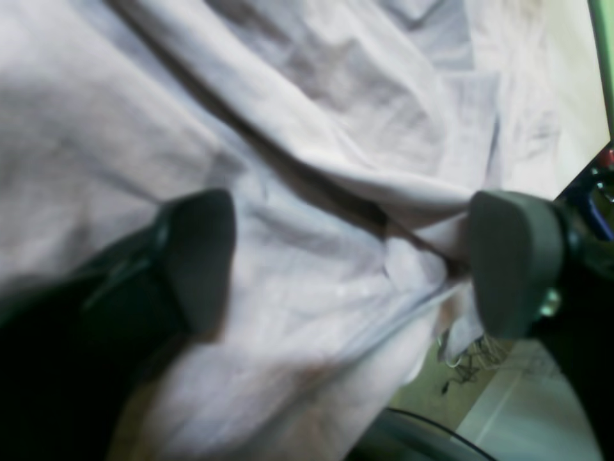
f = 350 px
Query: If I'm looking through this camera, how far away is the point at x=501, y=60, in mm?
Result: The camera sees the point at x=501, y=60 at a depth of 235 millimeters.
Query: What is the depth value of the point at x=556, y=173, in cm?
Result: In this image, the depth of the point at x=556, y=173 is roughly 30.4 centimeters.
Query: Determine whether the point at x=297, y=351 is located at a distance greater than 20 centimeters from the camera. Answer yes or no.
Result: No
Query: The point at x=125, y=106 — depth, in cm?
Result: From the lens, the point at x=125, y=106 is about 9.6 centimeters away.
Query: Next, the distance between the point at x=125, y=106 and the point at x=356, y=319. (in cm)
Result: In the real scene, the point at x=125, y=106 and the point at x=356, y=319 are separated by 10.0 centimeters, point to point.
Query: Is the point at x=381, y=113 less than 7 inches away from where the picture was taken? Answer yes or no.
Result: Yes
